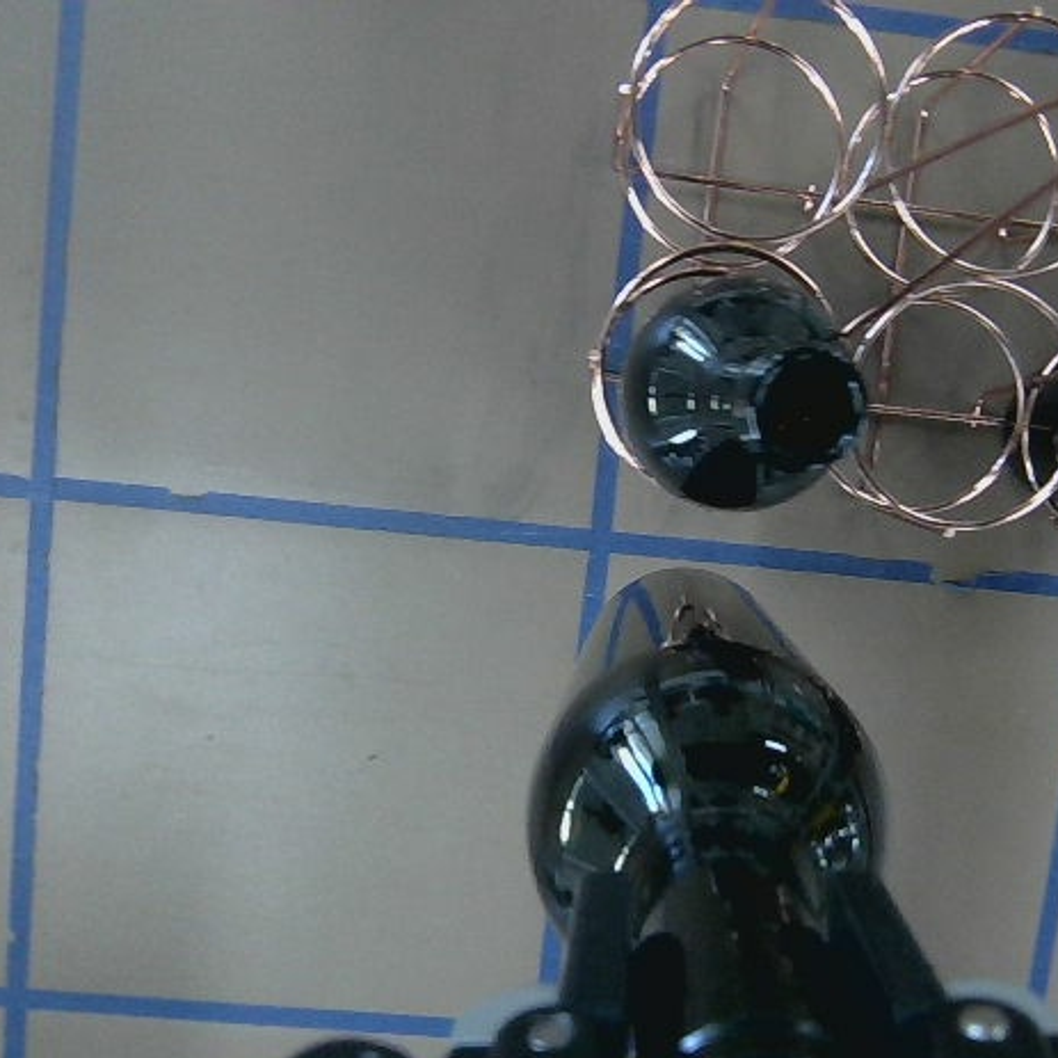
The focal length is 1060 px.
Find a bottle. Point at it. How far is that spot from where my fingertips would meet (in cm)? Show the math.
Where the fingertips would meet: at (731, 938), depth: about 16.0 cm
Bottle: at (741, 382), depth: about 24.0 cm
Ahead = object depth - fingertip depth = 24.0 - 16.0 = 8.0 cm
Right of the fingertips: about 0.8 cm
Down from the fingertips: about -9.6 cm
Straight-line distance = sqrt(ahead^2 + right^2 + down^2) = sqrt(8.0^2 + 0.8^2 + (-9.6)^2) = 12.5 cm
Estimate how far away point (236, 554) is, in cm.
47.0
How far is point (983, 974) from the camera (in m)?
0.52
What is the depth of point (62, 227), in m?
0.45
